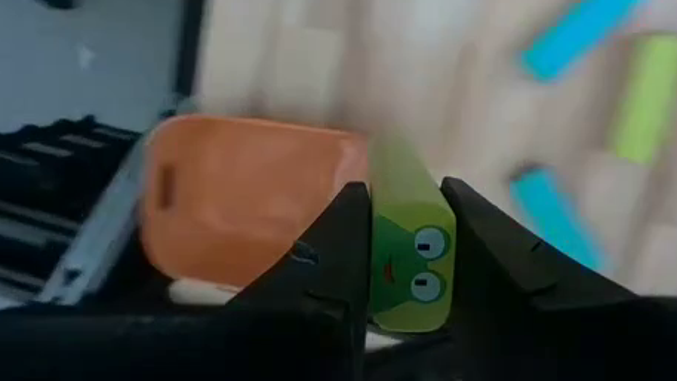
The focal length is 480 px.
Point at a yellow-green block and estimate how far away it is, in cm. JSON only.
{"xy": [665, 51], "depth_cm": 27.7}
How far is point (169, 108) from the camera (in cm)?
34.7
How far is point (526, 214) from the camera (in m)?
0.318
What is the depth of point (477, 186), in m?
0.323
